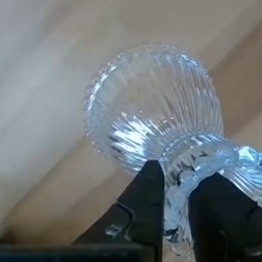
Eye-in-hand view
Query: Check: the surface at column 175, row 24 nearer than 5 in to camera?
a) No b) Yes
Result: a)
Query: Check: the surface at column 78, row 137 nearer than 14 in to camera?
a) No b) Yes
Result: b)
Query: Check: the surface at column 13, row 64 nearer than 10 in to camera?
a) No b) Yes
Result: b)
Query: Check: the surface at column 46, row 121 nearer than 3.5 in to camera?
a) Yes b) No
Result: b)
Query: Check: the surface at column 49, row 63 nearer than 10 in to camera?
a) Yes b) No
Result: a)
